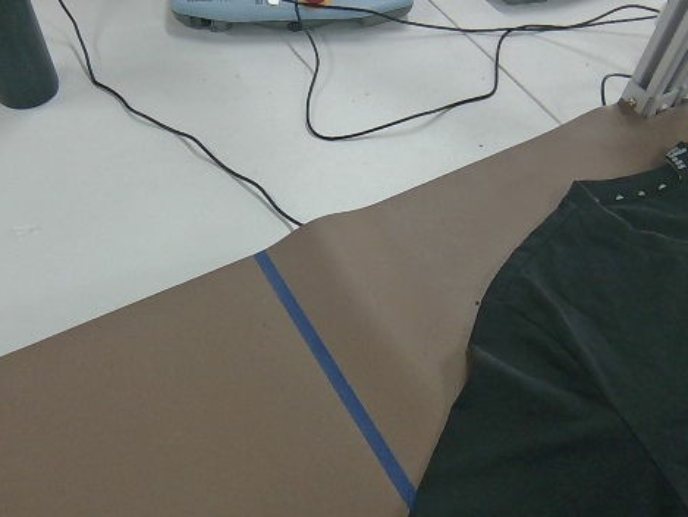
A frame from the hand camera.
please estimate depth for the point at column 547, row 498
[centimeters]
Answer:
42 centimeters
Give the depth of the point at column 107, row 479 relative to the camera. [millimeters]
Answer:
410 millimeters
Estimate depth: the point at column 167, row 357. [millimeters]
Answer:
460 millimeters
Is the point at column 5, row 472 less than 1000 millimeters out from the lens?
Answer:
yes
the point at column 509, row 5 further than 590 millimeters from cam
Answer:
yes
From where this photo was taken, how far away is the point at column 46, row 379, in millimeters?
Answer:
445 millimeters
